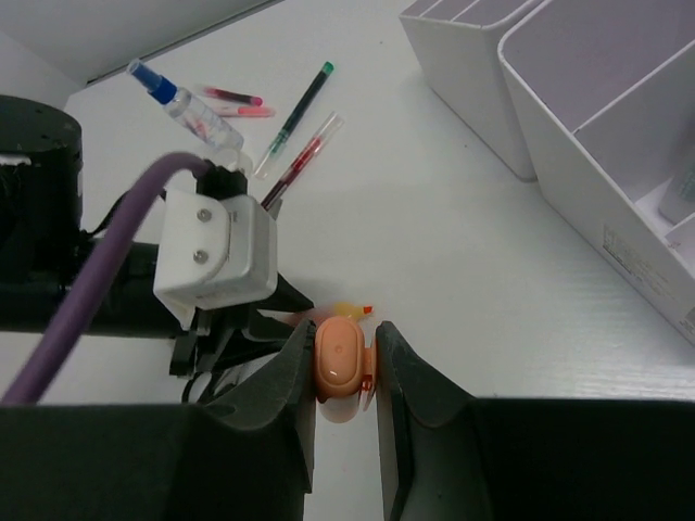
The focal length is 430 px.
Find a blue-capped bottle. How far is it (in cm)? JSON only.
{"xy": [187, 109], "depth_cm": 41.4}
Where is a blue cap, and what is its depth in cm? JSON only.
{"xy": [158, 86], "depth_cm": 39.1}
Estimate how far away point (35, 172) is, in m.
0.17
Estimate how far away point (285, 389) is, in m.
0.09
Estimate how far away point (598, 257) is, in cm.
26.0
